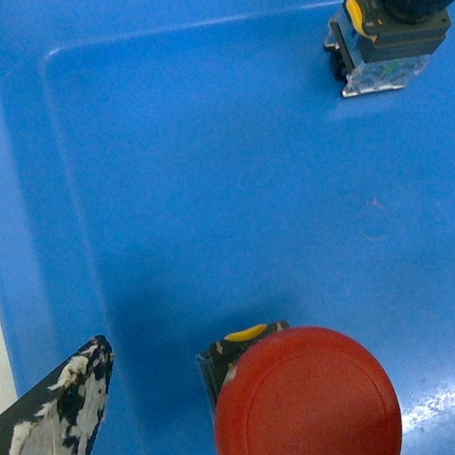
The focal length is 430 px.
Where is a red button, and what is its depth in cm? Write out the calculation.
Pixel: (308, 413)
Opposite edges: (214, 408), (399, 408)
Span in the image = 399 - 214 = 185 px
Physical span ≈ 3.8 cm
Distance from the camera = focal length * physical span / span in the image = 430 * 3.8 / 185 = 8.8 cm
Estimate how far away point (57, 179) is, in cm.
15.5
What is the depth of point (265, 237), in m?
0.169
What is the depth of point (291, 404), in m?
0.083
